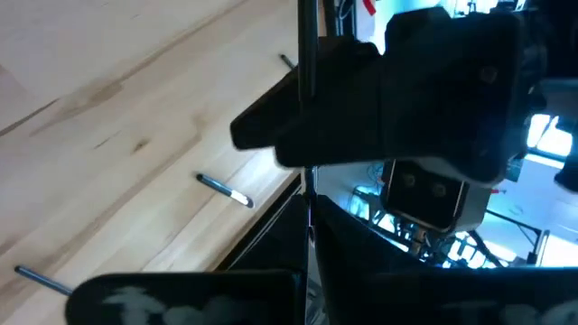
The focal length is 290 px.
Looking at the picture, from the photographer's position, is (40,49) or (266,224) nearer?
(40,49)

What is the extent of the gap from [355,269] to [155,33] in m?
0.314

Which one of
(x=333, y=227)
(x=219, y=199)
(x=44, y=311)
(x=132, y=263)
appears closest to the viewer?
(x=333, y=227)

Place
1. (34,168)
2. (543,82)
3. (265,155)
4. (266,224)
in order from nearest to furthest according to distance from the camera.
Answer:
(543,82), (34,168), (265,155), (266,224)

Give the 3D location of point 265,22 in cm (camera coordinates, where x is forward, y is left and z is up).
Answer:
(40.4, 2.9, 18.9)

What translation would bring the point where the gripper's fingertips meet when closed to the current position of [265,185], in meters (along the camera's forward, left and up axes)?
(0.429, 0.051, -0.029)

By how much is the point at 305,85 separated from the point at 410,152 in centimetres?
4.4

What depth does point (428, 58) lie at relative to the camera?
97 millimetres

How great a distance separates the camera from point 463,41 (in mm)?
93

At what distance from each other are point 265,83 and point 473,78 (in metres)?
0.375

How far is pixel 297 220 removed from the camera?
8.2cm

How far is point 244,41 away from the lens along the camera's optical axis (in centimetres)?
38.7

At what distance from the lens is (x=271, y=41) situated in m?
0.426

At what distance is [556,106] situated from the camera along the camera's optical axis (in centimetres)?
10.0

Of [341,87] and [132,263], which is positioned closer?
[341,87]

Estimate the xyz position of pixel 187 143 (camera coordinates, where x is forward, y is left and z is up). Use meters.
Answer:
(0.373, 0.126, 0.020)

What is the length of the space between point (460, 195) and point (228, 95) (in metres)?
0.314

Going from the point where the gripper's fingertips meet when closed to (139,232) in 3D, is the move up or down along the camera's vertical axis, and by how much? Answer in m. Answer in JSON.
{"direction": "down", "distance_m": 0.072}

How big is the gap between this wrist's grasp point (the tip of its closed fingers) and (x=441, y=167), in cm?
5.0

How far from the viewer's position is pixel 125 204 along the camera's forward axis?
33.6cm

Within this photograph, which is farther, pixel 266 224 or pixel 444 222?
pixel 266 224

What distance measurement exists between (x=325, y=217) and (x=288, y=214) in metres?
0.011

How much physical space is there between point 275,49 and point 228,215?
0.273 m

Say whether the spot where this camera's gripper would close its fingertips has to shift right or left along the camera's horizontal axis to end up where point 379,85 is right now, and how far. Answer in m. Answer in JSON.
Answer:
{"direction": "right", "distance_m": 0.019}

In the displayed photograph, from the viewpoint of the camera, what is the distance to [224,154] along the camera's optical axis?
43.1cm

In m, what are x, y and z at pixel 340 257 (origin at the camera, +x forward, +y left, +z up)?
(0.070, -0.013, -0.023)

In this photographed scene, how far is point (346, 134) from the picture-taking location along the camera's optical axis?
96 millimetres
